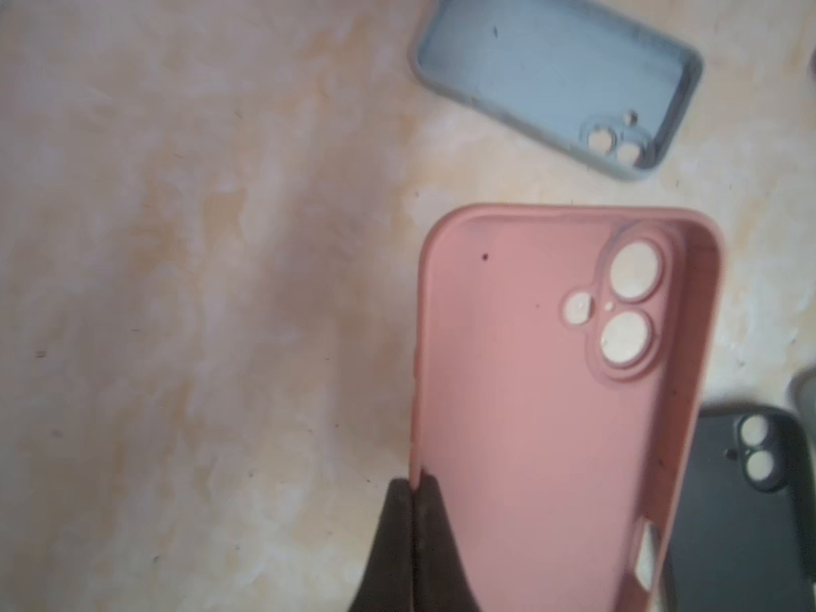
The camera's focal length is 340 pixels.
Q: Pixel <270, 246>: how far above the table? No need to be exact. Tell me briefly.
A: Its height is 0 mm.
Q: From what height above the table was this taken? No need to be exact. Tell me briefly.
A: It's 201 mm up.
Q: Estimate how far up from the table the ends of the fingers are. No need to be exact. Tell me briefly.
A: I'd estimate 105 mm.
